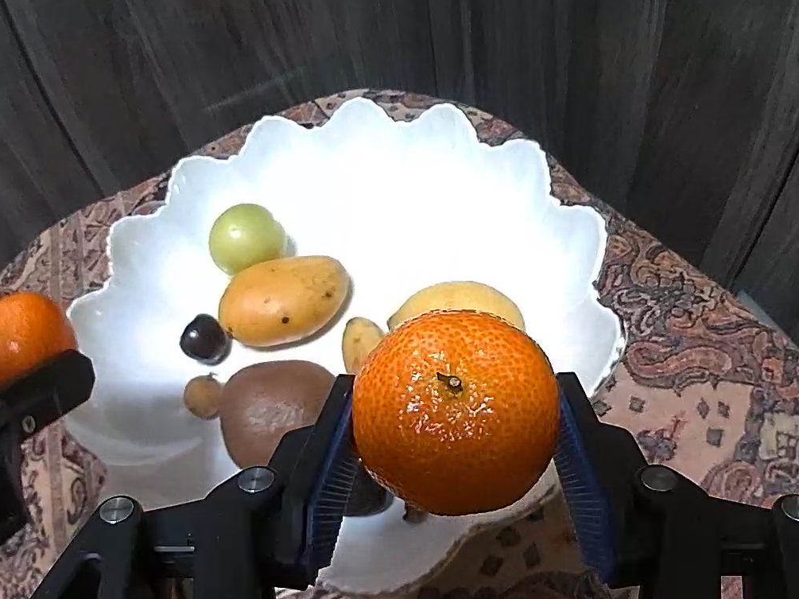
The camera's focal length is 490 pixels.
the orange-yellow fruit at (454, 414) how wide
Close to 42 mm.
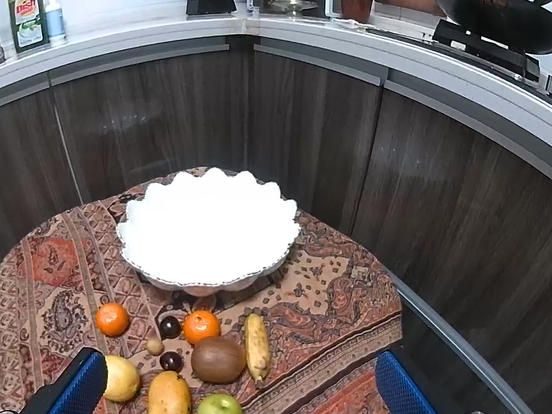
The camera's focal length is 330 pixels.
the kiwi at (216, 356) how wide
Close to 62 mm.
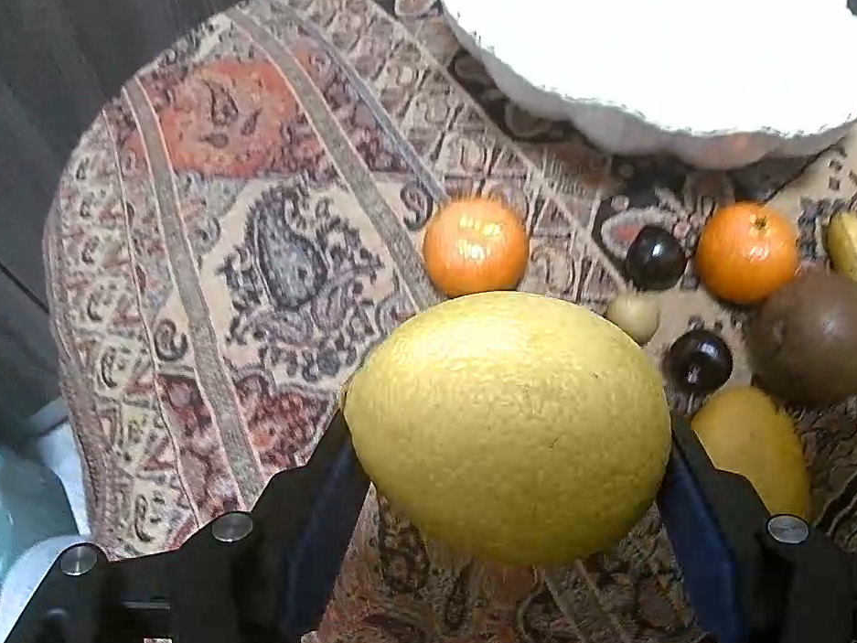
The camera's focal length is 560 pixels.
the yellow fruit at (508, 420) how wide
Close to 53 mm.
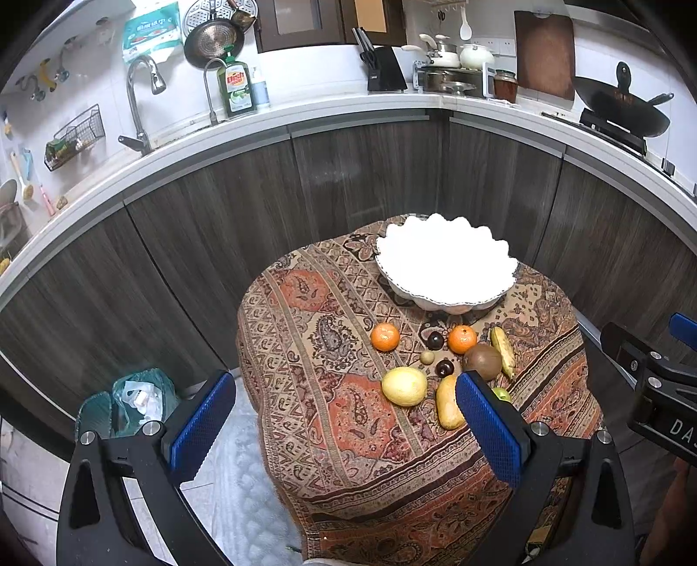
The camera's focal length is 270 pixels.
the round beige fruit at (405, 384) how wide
Close to 60 mm.
